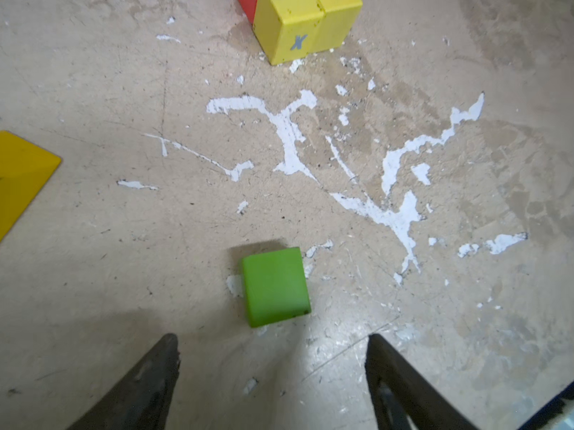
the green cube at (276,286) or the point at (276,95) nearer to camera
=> the green cube at (276,286)
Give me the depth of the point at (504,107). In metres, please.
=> about 0.219 m
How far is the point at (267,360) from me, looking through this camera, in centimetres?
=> about 11.9 cm
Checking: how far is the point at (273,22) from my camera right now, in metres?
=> about 0.138 m
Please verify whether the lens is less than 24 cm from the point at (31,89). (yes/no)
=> yes
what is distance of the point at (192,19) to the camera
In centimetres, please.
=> about 14.8 cm
